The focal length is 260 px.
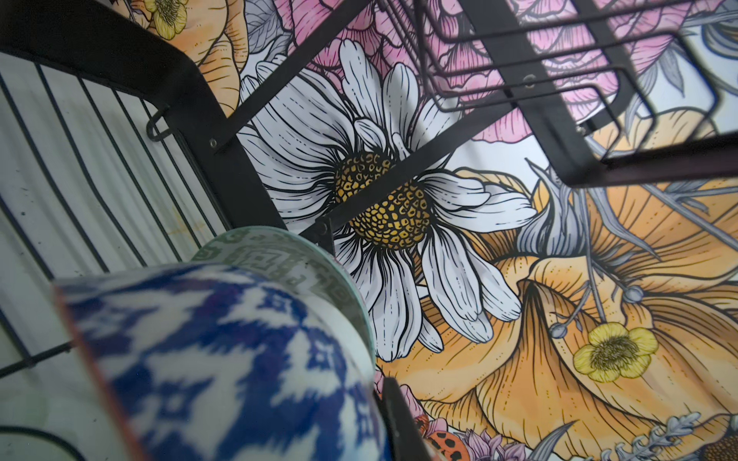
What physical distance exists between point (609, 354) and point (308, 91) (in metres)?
0.366

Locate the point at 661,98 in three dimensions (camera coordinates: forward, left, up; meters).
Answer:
(0.192, -0.223, 0.102)

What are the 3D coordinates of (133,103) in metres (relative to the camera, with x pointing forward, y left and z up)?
(0.193, 0.170, 0.099)

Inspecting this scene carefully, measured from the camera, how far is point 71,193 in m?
0.137

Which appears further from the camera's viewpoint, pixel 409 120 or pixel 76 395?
pixel 409 120

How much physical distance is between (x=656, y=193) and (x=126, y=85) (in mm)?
408

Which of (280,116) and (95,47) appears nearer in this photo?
(95,47)

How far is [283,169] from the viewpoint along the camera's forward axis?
0.892 ft

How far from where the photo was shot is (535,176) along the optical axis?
22.1cm

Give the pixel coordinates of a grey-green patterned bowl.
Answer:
[287, 259]

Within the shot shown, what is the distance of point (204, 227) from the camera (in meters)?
0.195

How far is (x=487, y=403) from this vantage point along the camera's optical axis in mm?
281

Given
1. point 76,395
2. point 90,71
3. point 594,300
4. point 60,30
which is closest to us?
point 76,395

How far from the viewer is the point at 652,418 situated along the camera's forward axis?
0.804ft

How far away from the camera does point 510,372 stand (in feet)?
0.873

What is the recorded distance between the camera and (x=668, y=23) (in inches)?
7.19

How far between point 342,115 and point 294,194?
3.51 inches

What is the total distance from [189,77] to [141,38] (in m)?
0.032
